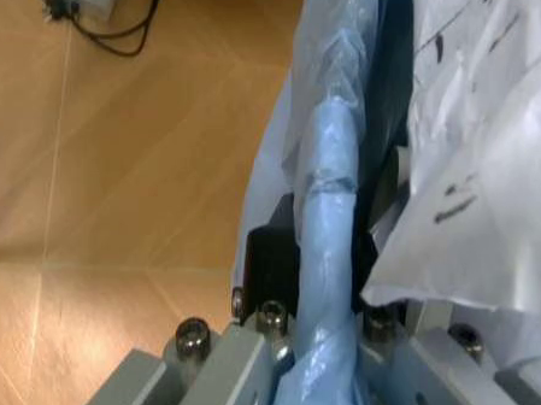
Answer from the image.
Estimate how far from the lens the surface at 205,189 is. 871 mm.
Estimate how far from the lens the surface at 139,286 is. 795 mm.
Estimate how far from the lens the surface at 76,386 is. 728 mm.
